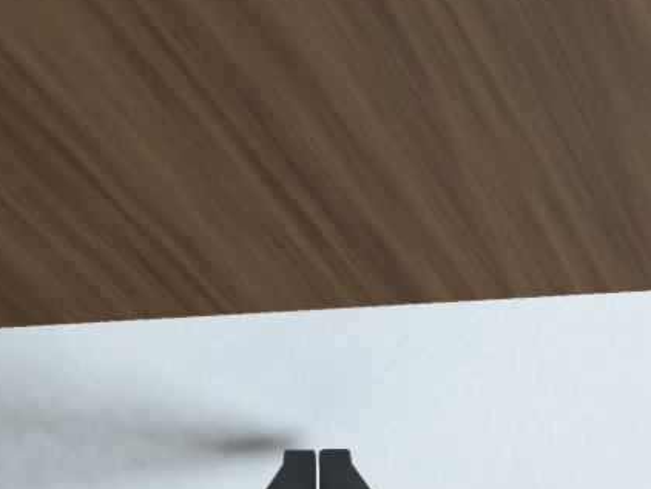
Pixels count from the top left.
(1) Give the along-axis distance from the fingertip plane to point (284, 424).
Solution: 0.3 in
